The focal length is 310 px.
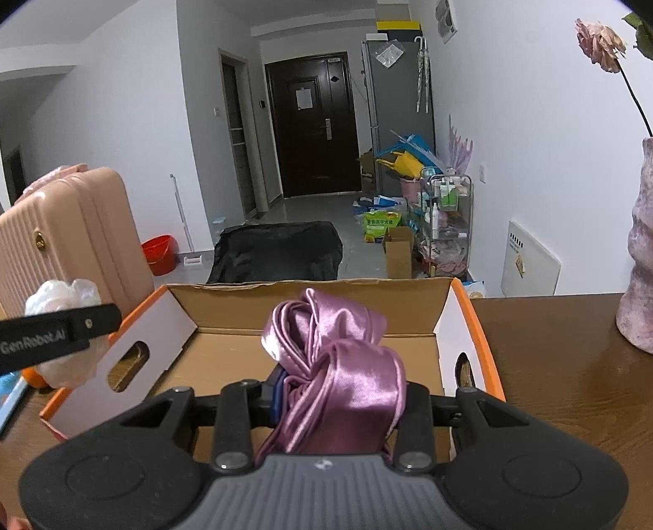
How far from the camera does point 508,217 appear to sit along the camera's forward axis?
1169 millimetres

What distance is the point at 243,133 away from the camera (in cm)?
354.2

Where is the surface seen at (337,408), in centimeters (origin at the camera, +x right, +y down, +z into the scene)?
(0.3, 3.9, 8.0)

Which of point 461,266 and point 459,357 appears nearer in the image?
point 459,357

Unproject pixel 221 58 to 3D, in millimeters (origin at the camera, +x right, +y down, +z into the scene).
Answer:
(-1113, -2269, 2687)

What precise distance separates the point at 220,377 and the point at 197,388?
2.8cm

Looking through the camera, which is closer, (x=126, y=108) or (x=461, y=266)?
(x=461, y=266)

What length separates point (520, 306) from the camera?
338 mm

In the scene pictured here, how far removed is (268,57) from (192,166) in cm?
261.5

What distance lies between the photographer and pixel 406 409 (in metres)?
0.077

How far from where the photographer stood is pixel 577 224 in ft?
2.165

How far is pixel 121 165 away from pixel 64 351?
10.055 feet

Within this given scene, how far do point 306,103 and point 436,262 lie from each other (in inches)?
130.95

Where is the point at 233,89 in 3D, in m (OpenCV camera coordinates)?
(-1.106, -2.151, 3.228)

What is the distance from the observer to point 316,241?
1.055 m

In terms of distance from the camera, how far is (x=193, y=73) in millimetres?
2190

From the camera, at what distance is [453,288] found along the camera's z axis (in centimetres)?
27.5

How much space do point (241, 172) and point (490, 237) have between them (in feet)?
9.452

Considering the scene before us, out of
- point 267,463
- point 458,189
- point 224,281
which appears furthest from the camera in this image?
point 458,189

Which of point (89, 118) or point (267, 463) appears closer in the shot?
point (267, 463)

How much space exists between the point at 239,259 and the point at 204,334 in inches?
32.66

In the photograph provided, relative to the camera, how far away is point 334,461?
0.172ft

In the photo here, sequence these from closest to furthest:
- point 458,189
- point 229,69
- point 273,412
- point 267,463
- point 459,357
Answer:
point 267,463
point 273,412
point 459,357
point 458,189
point 229,69
